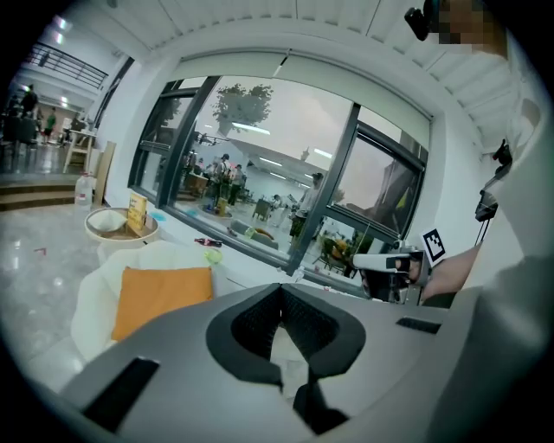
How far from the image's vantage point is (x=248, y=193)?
48.44 inches

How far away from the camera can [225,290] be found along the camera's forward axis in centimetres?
64.7

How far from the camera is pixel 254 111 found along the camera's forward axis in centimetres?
107.2

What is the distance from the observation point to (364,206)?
1046 mm

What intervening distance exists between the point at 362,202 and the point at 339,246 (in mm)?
453

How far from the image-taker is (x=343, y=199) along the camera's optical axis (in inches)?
41.80

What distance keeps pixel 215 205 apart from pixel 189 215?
36.6 cm

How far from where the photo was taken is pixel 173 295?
17.98 inches

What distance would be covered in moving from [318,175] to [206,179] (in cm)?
114.2

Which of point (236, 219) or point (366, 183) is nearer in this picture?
point (366, 183)

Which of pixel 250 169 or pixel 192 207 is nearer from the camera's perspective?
pixel 250 169

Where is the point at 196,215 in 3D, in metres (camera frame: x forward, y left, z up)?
(1.368, 0.940, 0.050)

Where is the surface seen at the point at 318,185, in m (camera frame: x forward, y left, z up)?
(1.100, -0.357, 0.305)

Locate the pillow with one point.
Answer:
[160,298]

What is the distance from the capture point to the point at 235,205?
127.5 cm

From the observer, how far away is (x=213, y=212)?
133.2 cm

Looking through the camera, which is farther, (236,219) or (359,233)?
(236,219)

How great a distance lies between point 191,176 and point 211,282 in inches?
49.34
